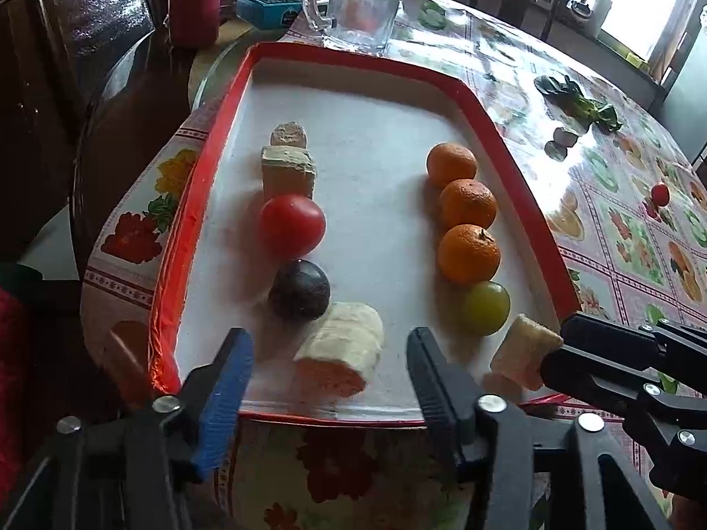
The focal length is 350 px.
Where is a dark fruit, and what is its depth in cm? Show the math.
Position in the image: (300, 293)
Endpoints: (273, 281), (329, 302)
Size in pixels = √((329 - 273)² + (302 - 281)²) = 60 px
True size ≈ 2.5 cm
Distance from the camera = focal length × true size / size in pixels = 350 × 2.5 / 60 = 14.6 cm
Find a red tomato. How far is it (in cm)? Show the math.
Position in the image: (293, 223)
Endpoints: (259, 226), (325, 226)
Size in pixels = 325 - 259 = 66 px
True size ≈ 3.2 cm
Distance from the camera = focal length × true size / size in pixels = 350 × 3.2 / 66 = 17.0 cm
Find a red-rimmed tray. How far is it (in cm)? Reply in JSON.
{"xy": [373, 118], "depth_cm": 27.7}
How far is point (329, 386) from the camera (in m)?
0.13
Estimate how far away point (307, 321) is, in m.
0.15
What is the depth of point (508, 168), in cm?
23.5
